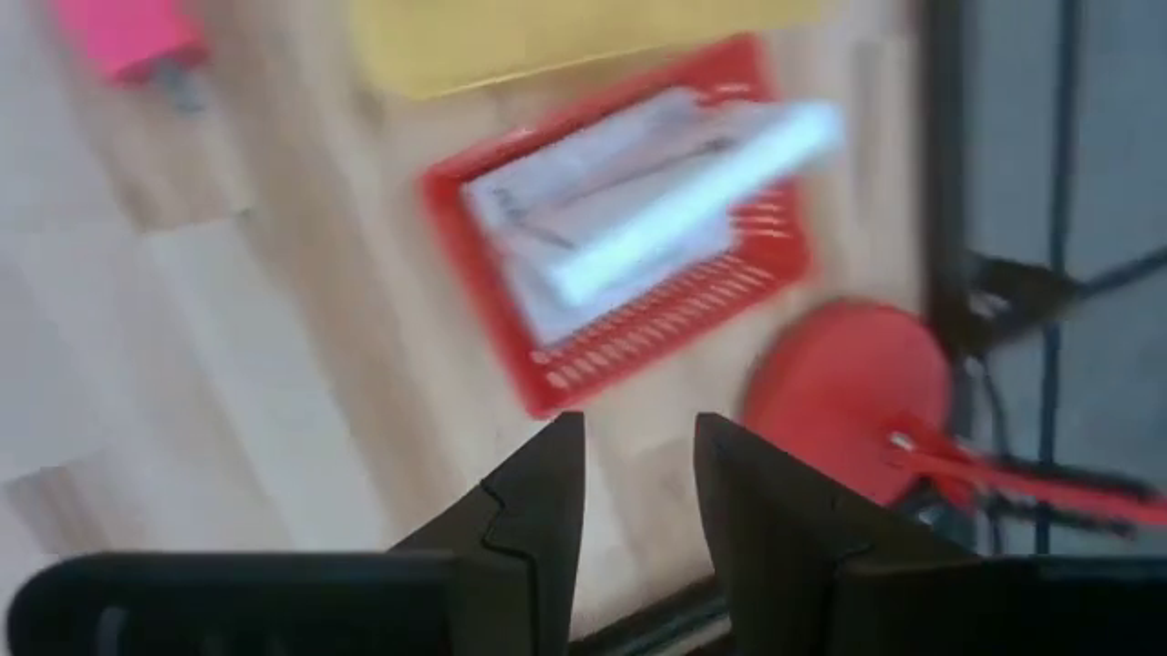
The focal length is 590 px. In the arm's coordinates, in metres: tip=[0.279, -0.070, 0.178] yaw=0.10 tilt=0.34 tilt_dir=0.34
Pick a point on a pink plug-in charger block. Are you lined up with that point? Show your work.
Pink plug-in charger block: at (135, 35)
Where the gripper would land: (493, 280)
Error right in the picture ≈ -0.115 m
Error up in the picture ≈ 0.090 m
Picture right, in the arm's axes = (cos(yaw), sin(yaw)) = (cos(0.10), sin(0.10)) = (0.995, 0.100)
Picture up, in the arm's axes = (-sin(yaw), cos(yaw)) = (-0.100, 0.995)
Move = error right * picture right + error up * picture up = -0.115 * (0.995, 0.100) + 0.090 * (-0.100, 0.995) = (-0.123, 0.078) m
Goal = tip + move = (0.279, -0.070) + (-0.123, 0.078) = (0.156, 0.008) m
Distance to move = sqrt((-0.123)^2 + 0.078^2) = 0.146 m
Lined up (within 0.02 m)? 0.146 >= 0.02, so no
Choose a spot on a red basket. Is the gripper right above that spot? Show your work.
Red basket: at (560, 372)
Where the gripper would land: (493, 280)
Error right in the picture ≈ 0.030 m
Error up in the picture ≈ -0.045 m
Picture right, in the arm's axes = (cos(yaw), sin(yaw)) = (cos(0.10), sin(0.10)) = (0.995, 0.100)
Picture up, in the arm's axes = (-sin(yaw), cos(yaw)) = (-0.100, 0.995)
Move = error right * picture right + error up * picture up = 0.030 * (0.995, 0.100) + (-0.045) * (-0.100, 0.995) = (0.034, -0.042) m
Goal = tip + move = (0.279, -0.070) + (0.034, -0.042) = (0.313, -0.112) m
Distance to move = sqrt(0.034^2 + (-0.042)^2) = 0.054 m
Lined up (within 0.02 m)? 0.054 >= 0.02, so no
